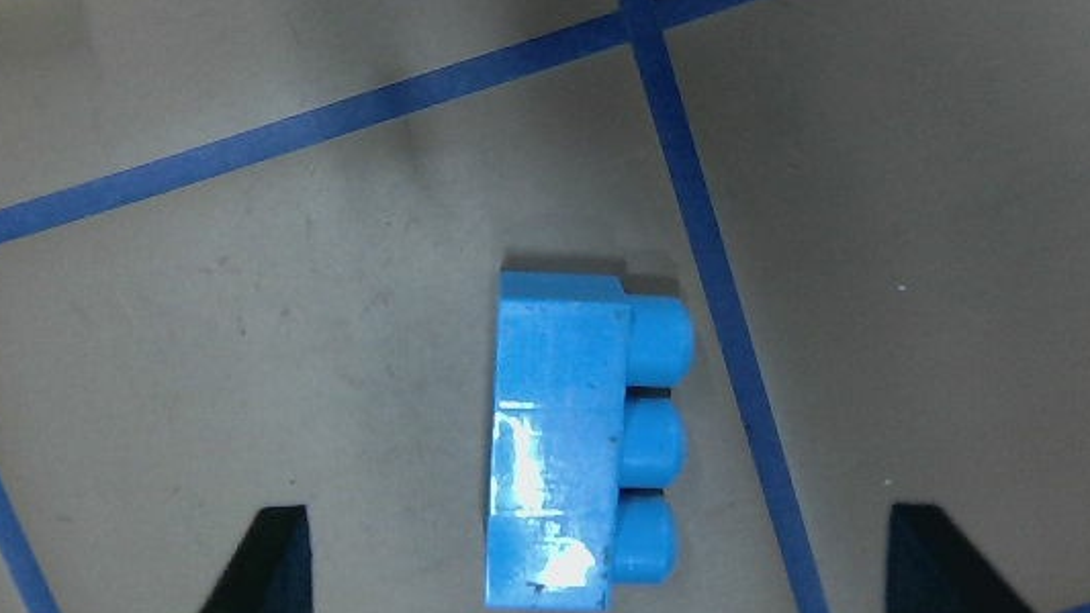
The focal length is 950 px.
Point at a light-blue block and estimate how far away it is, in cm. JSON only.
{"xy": [581, 442], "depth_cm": 27.2}
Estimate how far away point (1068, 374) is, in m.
0.307
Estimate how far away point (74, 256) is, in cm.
29.0
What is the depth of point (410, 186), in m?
0.290
